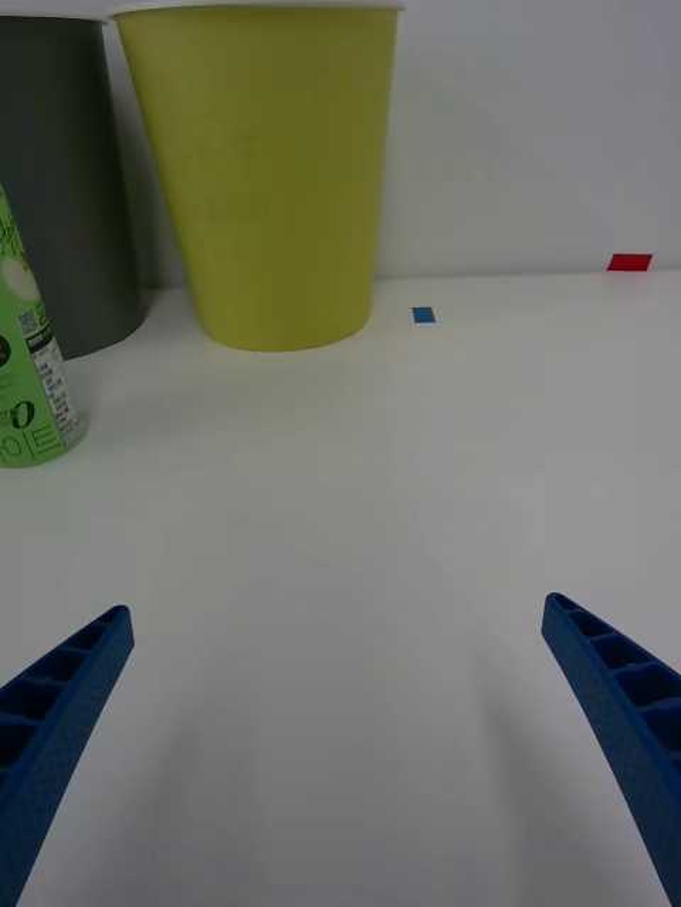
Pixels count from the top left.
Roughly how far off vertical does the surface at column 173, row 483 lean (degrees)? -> 90
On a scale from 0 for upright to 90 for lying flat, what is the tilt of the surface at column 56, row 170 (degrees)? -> 7
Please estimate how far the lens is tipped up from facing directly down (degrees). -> 54
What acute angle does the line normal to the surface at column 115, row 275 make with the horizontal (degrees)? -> 4
